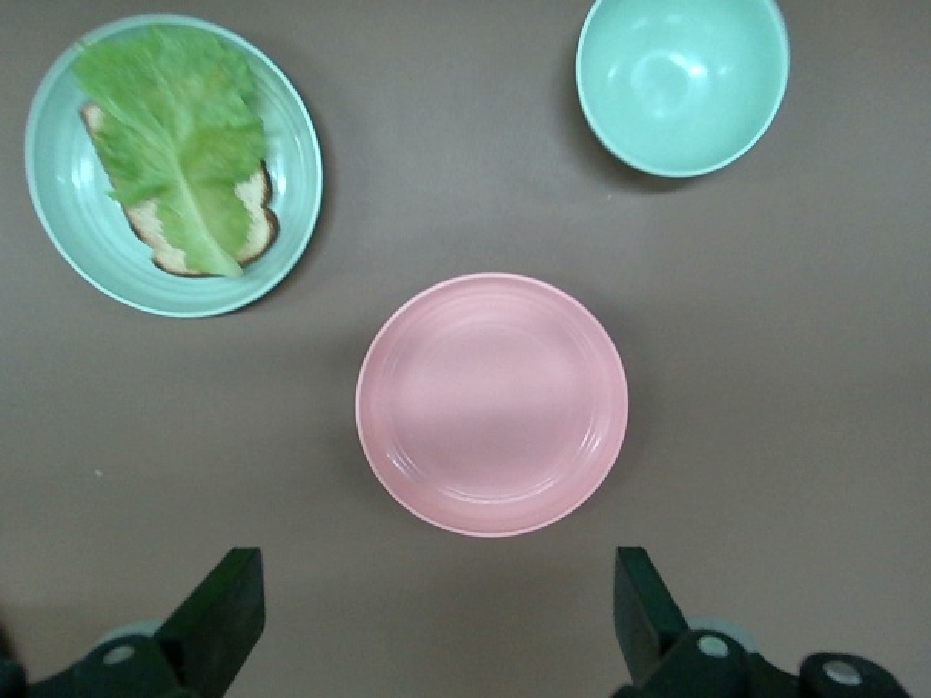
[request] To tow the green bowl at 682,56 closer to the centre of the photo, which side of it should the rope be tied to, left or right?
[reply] Left
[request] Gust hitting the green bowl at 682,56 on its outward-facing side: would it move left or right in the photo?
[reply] Left
